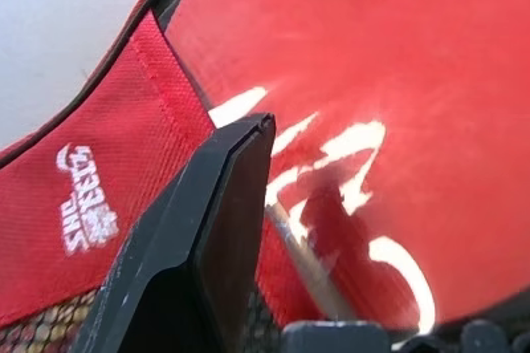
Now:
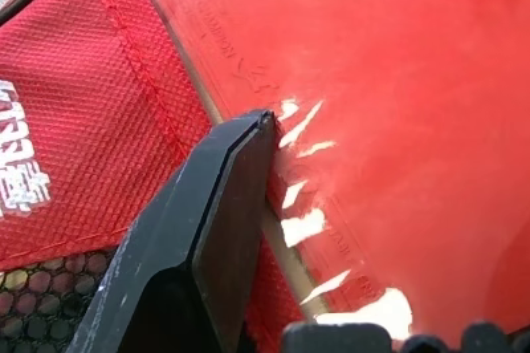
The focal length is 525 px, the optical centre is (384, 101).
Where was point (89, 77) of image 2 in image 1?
[143, 132]
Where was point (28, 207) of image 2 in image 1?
[104, 239]
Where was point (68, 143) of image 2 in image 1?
[126, 187]
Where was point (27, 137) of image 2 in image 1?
[98, 186]
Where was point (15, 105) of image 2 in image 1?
[90, 163]
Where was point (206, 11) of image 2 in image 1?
[227, 63]
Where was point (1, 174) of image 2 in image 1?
[84, 217]
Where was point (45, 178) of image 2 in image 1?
[113, 215]
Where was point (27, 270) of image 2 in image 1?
hidden
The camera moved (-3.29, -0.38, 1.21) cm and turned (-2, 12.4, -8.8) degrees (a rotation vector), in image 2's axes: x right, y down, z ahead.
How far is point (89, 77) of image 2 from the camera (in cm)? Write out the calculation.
Match in image 1: (143, 132)
Lens distortion: small
Without the rotation = (143, 132) rotated by (2, -12.4, 8.8) degrees = (-13, 65)
Shift in x = -13 − 89 = -102 px
Pixels from centre = -13 − 384 = -397 px
Depth = (focal length × move right − pixels from centre × move ahead) ÷ shift = (525 × (-3.29) − (-397) × 1.21) ÷ (-102) = (-1727.25 − (-480.37)) ÷ (-102) = -1246.88 ÷ (-102) = 12.2 cm
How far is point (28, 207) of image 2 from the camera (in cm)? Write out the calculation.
Match in image 1: (104, 239)
Lens distortion: small
Without the rotation = (104, 239) rotated by (2, -12.4, 8.8) degrees = (-81, 180)
Shift in x = -81 − 28 = -109 px
Pixels from centre = -81 − 384 = -465 px
Depth = (focal length × move right − pixels from centre × move ahead) ÷ shift = (525 × (-3.29) − (-465) × 1.21) ÷ (-109) = (-1727.25 − (-562.65)) ÷ (-109) = -1164.6 ÷ (-109) = 10.7 cm
